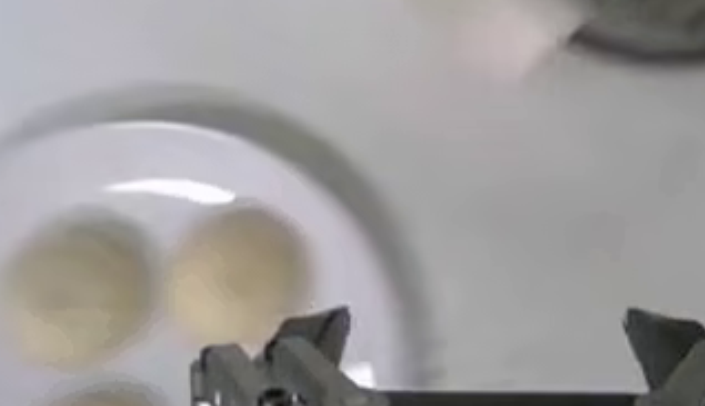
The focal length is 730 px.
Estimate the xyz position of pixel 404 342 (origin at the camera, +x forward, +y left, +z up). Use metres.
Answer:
(0.470, -0.035, -0.089)

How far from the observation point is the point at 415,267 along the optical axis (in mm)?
468

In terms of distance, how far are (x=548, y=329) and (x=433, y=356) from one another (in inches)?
3.13

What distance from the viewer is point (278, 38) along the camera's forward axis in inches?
17.91

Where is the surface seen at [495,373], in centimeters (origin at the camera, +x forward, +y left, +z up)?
(47.7, -9.5, -11.2)

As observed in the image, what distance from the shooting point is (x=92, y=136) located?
1.488ft

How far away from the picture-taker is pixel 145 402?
1.533 ft

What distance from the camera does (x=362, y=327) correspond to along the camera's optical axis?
18.46 inches

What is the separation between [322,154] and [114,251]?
0.445ft

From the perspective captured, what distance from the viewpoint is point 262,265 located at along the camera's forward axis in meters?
0.463

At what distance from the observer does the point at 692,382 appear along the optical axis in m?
0.157

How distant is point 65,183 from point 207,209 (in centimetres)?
8.2

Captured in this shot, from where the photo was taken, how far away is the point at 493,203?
18.47 inches

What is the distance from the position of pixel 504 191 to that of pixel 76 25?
28.0 cm

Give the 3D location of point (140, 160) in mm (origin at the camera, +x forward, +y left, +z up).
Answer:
(454, 124, 26)

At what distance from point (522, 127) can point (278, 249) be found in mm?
174

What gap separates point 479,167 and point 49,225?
261mm

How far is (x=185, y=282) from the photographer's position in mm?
463
